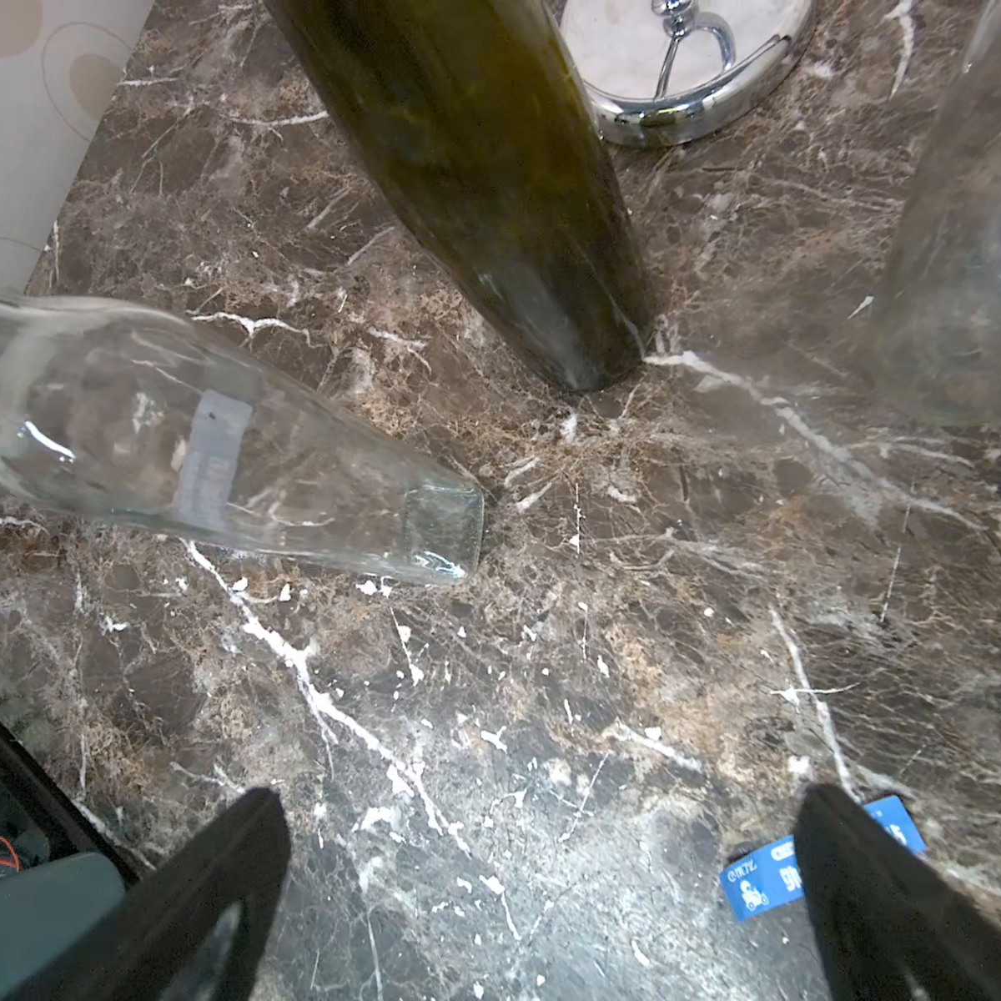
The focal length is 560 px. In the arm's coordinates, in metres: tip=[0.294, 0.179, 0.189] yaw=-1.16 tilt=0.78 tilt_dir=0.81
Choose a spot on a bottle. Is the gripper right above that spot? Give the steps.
Bottle: pixel (446, 81)
Where the gripper would land: (683, 712)
Error right in the image: about -0.027 m
Error up in the image: about 0.155 m
Image right, in the arm's axes = (cos(yaw), sin(yaw)) = (cos(-1.16), sin(-1.16)) = (0.399, -0.917)
Image up, in the arm's axes = (-sin(yaw), cos(yaw)) = (0.917, 0.399)
Move = error right * image right + error up * image up = -0.027 * (0.399, -0.917) + 0.155 * (0.917, 0.399) = (0.131, 0.087) m
Target = tip + move = (0.294, 0.179) + (0.131, 0.087) = (0.425, 0.266) m
Length of the move = sqrt(0.131^2 + 0.087^2) = 0.157 m
Lined up (within 0.02 m)? 0.157 >= 0.02, so no
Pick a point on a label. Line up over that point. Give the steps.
Label: pixel (207, 474)
Where the gripper would land: (683, 712)
Error right in the image: about -0.111 m
Error up in the image: about 0.070 m
Image right, in the arm's axes = (cos(yaw), sin(yaw)) = (cos(-1.16), sin(-1.16)) = (0.399, -0.917)
Image up, in the arm's axes = (-sin(yaw), cos(yaw)) = (0.917, 0.399)
Move = error right * image right + error up * image up = -0.111 * (0.399, -0.917) + 0.070 * (0.917, 0.399) = (0.020, 0.130) m
Target = tip + move = (0.294, 0.179) + (0.020, 0.130) = (0.314, 0.309) m
Length of the move = sqrt(0.020^2 + 0.130^2) = 0.132 m
Lined up before the move (within 0.02 m)? 0.132 >= 0.02, so no
